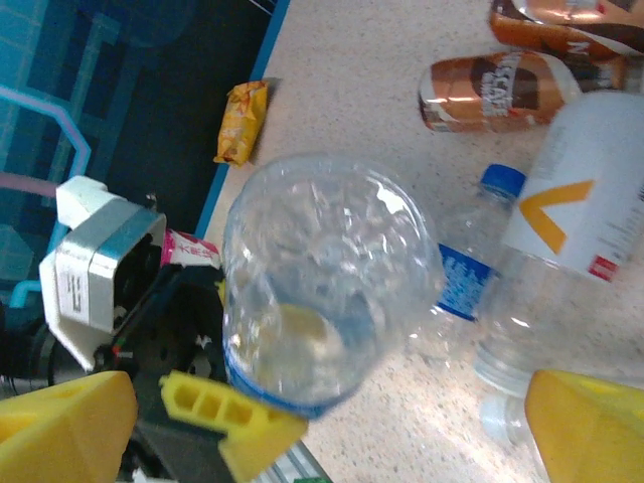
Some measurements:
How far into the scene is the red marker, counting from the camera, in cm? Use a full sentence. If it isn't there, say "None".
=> None
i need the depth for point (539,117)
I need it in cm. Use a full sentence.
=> The camera is separated from point (539,117) by 27.1 centimetres.
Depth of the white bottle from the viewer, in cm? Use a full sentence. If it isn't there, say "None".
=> The distance between the lens and the white bottle is 21.5 centimetres.
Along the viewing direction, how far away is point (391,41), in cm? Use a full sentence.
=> The z-distance from the camera to point (391,41) is 44.4 centimetres.
